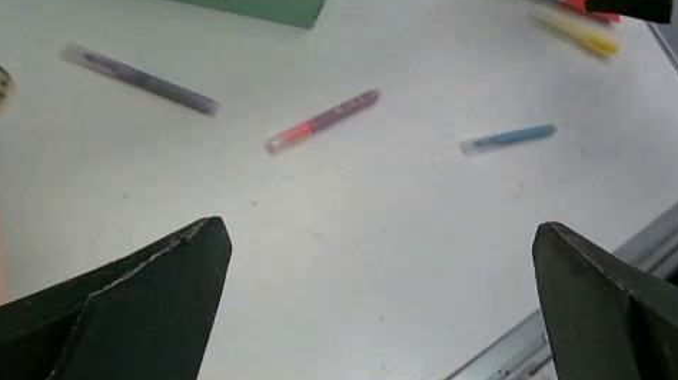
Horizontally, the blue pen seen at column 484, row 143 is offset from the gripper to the right.
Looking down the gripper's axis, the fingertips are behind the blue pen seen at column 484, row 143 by 12 in.
